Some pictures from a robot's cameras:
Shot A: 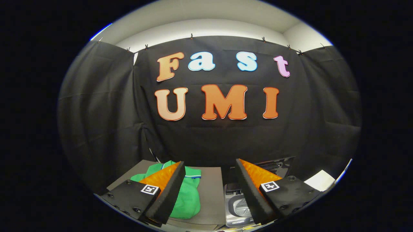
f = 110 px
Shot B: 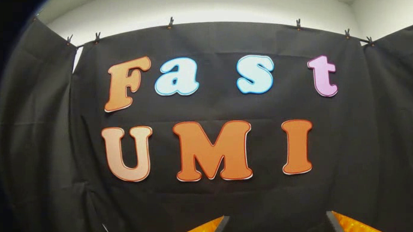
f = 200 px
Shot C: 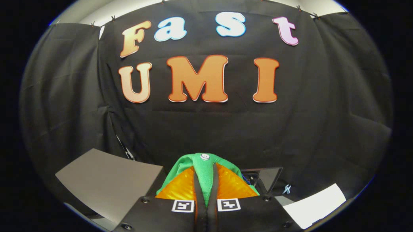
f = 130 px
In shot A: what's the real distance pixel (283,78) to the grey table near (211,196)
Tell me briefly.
I'd say 119.2 cm.

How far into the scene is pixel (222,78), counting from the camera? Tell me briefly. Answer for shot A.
About 84.7 cm.

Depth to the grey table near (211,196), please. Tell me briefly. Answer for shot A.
Its depth is about 24.5 cm.

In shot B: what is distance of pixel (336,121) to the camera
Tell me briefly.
The depth is 92.5 cm.

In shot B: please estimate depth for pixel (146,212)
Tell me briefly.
Its depth is about 97.5 cm.

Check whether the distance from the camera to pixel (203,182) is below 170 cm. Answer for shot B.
yes

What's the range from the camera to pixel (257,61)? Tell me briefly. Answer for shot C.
That's 70.6 cm.

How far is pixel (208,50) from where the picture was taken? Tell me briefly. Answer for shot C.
72.3 cm.

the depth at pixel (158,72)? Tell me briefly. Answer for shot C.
79.9 cm.

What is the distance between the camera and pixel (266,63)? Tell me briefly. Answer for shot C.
The depth is 70.1 cm.

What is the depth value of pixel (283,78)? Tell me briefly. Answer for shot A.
Close to 79.3 cm.

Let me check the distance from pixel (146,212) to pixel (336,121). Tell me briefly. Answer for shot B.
That's roughly 124.8 cm.

